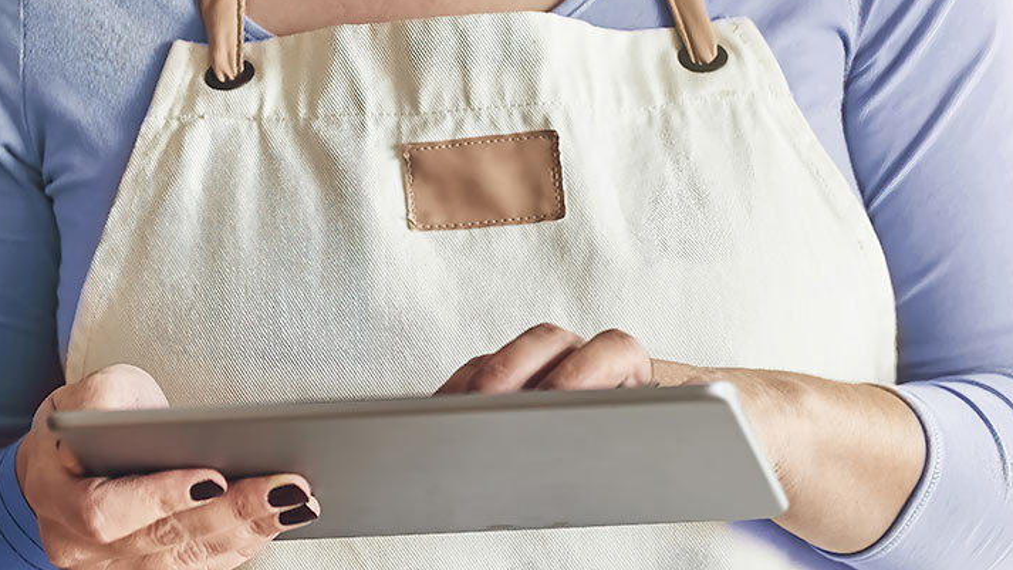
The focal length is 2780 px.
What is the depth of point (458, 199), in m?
1.135
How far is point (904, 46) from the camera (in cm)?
117.0
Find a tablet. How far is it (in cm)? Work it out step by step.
Position in the image: (465, 455)
Edge pixels: (66, 445), (772, 471)
Span in pixels = sqrt((772 - 66)^2 + (471 - 445)^2) = 706 px
Actual span ≈ 22.9 cm
Distance = focal length * actual span / span in pixels = 2780 * 22.9 / 706 = 90.2 cm
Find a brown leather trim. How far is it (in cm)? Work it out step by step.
Position in the image: (483, 181)
Edge pixels: (407, 186), (560, 175)
Span in pixels = sqrt((560 - 407)^2 + (186 - 175)^2) = 153 px
Actual span ≈ 6.3 cm
Distance = focal length * actual span / span in pixels = 2780 * 6.3 / 153 = 114.5 cm
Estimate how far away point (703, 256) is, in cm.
112.4
